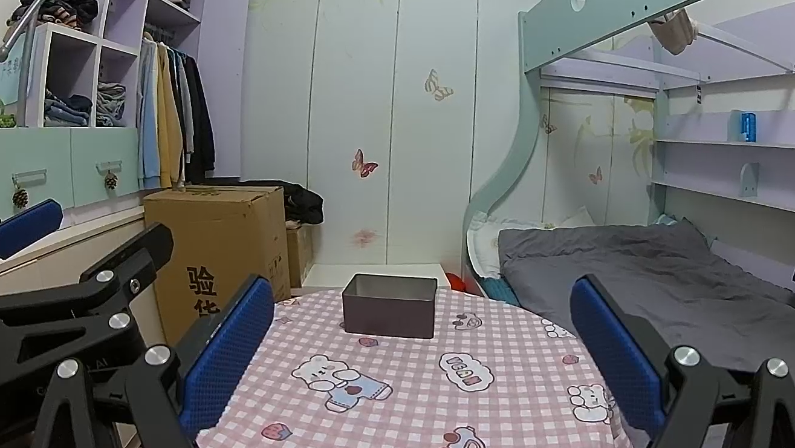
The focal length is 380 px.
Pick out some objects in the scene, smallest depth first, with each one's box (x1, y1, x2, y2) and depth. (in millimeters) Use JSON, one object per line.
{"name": "dark metal box", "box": [343, 274, 437, 339], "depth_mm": 533}
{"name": "folded clothes", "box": [97, 82, 126, 125], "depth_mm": 970}
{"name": "cardboard box", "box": [143, 186, 290, 345], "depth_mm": 1013}
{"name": "hanging clothes", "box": [137, 33, 160, 189], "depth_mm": 1098}
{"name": "hanging clothes", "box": [157, 44, 183, 188], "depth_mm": 1193}
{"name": "hanging clothes", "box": [175, 52, 195, 163], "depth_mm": 1352}
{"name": "hanging clothes", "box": [183, 56, 215, 183], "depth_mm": 1462}
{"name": "cardboard box", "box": [287, 225, 313, 288], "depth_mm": 1475}
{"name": "black bag", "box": [236, 180, 323, 224], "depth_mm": 1479}
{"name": "white pillow", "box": [467, 207, 595, 278], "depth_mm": 1720}

